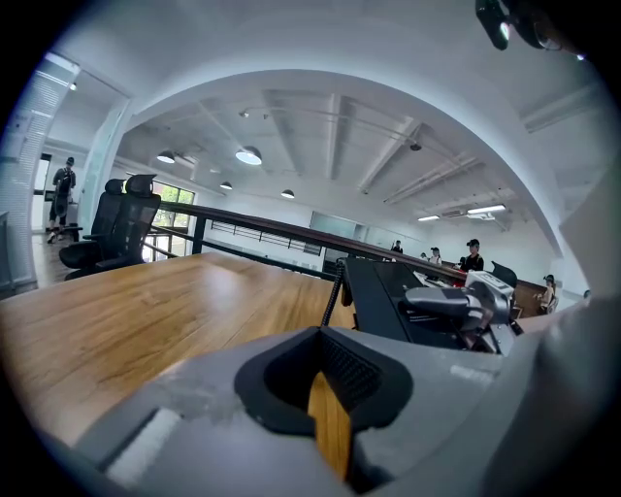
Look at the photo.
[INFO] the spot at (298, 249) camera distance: 5.514 m
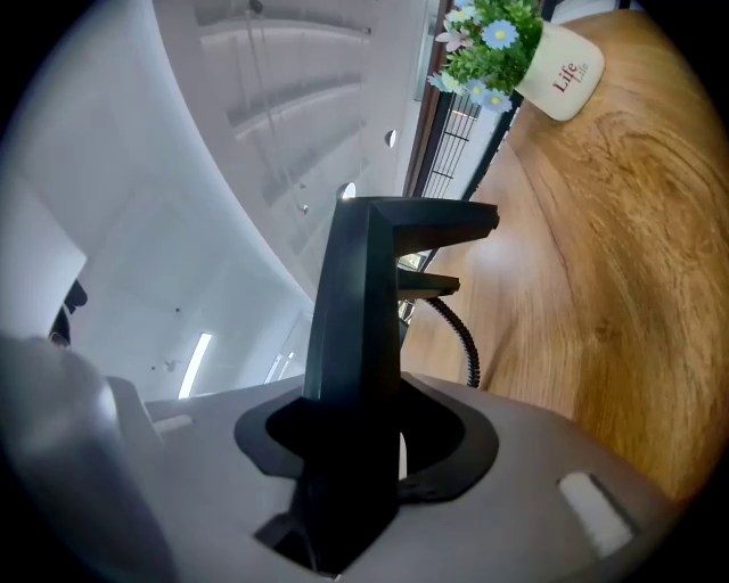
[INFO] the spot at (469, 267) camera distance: 0.304 m
